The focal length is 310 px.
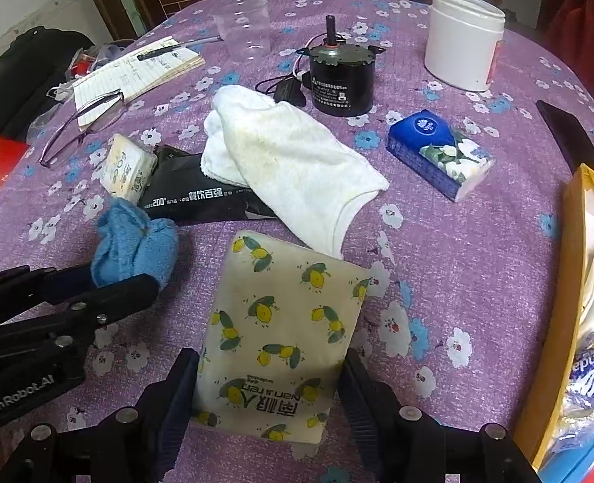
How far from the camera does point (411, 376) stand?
0.488 ft

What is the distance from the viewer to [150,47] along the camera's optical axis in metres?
0.412

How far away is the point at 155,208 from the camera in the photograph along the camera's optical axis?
0.654 ft

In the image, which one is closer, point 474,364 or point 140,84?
point 474,364

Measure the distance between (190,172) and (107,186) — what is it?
0.098 metres

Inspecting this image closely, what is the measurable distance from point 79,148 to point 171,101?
0.420 ft

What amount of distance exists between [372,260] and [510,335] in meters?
0.105

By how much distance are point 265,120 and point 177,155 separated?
8.9 centimetres

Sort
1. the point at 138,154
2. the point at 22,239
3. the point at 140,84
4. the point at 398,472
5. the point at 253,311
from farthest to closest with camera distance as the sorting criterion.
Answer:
1. the point at 140,84
2. the point at 22,239
3. the point at 138,154
4. the point at 253,311
5. the point at 398,472

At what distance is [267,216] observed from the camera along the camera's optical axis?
0.200 m

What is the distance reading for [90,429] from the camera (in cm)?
5.9

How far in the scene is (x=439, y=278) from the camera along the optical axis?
17.8 cm

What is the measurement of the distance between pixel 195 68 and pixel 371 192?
1.011ft

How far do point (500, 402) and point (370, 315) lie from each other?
0.328 ft

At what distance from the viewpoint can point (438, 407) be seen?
0.138 m

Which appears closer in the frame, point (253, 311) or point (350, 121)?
point (253, 311)

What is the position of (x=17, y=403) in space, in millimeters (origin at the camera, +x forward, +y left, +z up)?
(57, 90, -50)

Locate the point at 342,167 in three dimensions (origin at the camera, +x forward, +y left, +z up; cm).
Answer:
(19.2, -2.9, 4.7)

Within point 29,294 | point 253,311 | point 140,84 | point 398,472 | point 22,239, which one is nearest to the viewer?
point 398,472

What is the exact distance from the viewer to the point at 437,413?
0.447 feet

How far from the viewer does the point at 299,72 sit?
0.278 metres

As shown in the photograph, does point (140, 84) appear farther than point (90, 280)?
Yes

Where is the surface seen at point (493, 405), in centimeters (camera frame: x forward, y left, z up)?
(13.3, -11.8, -8.9)
